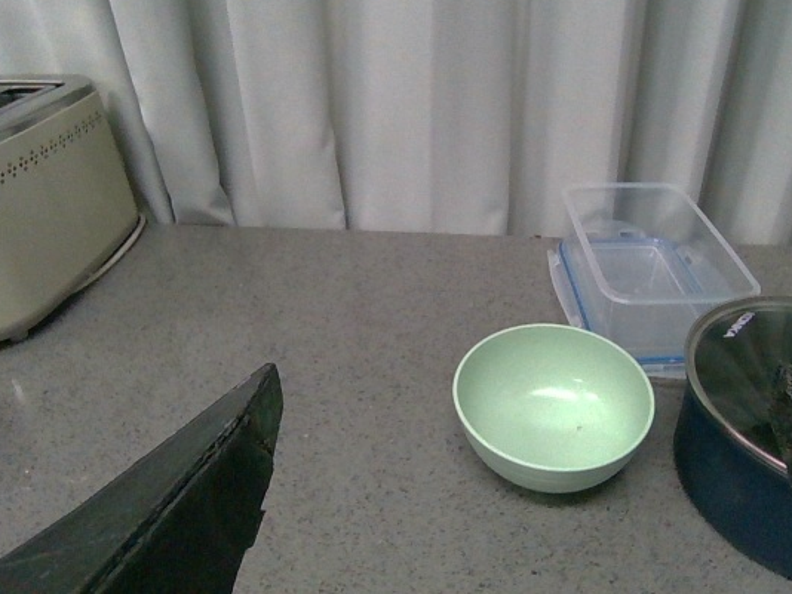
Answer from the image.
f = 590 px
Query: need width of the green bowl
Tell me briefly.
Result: The real width of the green bowl is roughly 131 millimetres.
